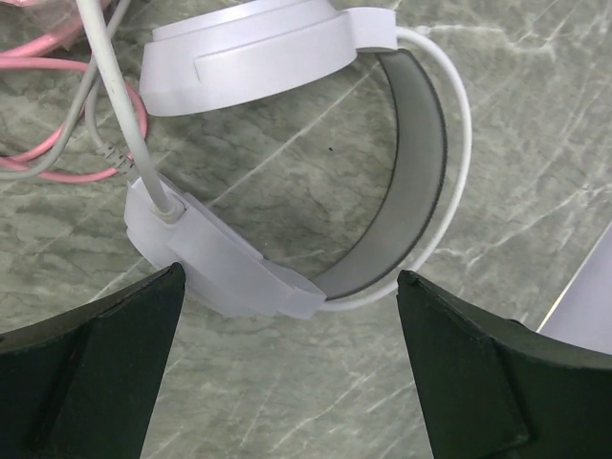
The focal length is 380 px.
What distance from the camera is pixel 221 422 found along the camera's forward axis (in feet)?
1.00

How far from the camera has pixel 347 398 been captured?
14.14 inches

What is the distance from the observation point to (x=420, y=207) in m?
0.27

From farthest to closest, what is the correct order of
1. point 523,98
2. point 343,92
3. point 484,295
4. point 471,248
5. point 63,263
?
point 484,295 > point 471,248 > point 523,98 > point 343,92 > point 63,263

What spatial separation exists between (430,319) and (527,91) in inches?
11.83

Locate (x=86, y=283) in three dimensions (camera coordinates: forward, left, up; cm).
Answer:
(22.5, 13.2, -3.1)

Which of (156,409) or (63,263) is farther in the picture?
(156,409)

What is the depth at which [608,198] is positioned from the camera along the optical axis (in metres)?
0.43

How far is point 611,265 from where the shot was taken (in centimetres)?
49.6

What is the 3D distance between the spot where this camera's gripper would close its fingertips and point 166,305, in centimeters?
4.7

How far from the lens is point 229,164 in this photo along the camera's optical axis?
0.776 feet

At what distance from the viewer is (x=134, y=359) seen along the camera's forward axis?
0.355ft

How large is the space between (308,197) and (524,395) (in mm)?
214

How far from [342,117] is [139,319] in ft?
0.64

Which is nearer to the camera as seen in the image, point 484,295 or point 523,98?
point 523,98

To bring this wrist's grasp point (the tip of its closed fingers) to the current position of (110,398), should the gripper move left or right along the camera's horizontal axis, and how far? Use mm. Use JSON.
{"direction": "left", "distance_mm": 44}

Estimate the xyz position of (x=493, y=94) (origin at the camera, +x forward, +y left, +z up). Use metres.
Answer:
(0.307, -0.156, 0.114)

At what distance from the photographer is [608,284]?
48.9 centimetres

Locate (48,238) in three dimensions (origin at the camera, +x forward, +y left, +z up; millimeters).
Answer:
(208, 144, -4)

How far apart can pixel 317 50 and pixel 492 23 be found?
22.1cm

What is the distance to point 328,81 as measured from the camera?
24.5cm

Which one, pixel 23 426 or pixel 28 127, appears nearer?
pixel 23 426

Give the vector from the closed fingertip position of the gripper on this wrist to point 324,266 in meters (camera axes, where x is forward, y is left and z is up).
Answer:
(0.145, -0.021, -0.009)

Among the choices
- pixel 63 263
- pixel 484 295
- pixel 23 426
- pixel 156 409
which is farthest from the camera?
pixel 484 295

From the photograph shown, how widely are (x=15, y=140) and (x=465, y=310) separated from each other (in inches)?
8.63

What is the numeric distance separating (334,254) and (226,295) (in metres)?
0.15

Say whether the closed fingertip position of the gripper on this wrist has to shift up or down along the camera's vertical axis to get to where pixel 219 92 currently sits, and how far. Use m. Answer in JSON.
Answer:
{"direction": "up", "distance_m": 0.067}
